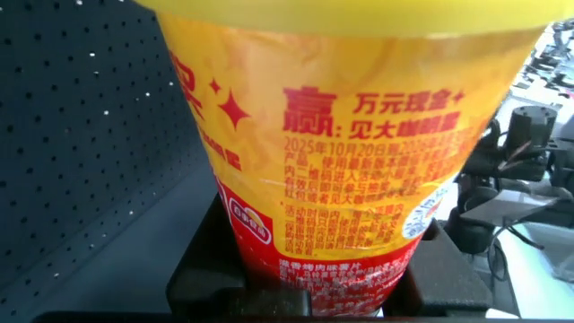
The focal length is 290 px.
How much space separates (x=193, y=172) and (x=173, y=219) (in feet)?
0.44

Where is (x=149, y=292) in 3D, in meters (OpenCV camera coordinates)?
(-0.176, 0.164, 0.374)

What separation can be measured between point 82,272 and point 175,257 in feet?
0.38

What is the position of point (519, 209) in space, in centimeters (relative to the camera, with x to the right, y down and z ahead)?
(36.8, 7.0, 45.8)

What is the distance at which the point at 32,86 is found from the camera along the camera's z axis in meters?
0.28

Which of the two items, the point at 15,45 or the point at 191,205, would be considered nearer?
the point at 15,45

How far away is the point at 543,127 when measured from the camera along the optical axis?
0.41 m

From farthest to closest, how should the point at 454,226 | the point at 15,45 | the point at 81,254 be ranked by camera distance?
the point at 454,226
the point at 81,254
the point at 15,45

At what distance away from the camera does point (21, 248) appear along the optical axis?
30.8 cm

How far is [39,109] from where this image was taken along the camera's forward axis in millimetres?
289

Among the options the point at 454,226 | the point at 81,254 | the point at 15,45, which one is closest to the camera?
the point at 15,45

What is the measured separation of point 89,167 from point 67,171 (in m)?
0.03

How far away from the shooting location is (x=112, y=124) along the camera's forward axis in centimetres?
37.4

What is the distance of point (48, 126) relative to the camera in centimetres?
30.1

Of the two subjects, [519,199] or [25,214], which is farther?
[519,199]

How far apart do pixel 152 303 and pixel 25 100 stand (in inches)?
10.27

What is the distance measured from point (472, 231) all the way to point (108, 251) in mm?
596

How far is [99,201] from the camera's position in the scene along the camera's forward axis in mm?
386

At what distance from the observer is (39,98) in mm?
286

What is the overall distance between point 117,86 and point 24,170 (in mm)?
136

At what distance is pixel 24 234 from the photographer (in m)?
0.31

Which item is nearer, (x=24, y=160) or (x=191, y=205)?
(x=24, y=160)

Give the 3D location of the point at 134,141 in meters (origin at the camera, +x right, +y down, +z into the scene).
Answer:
(-0.216, -0.034, 0.417)
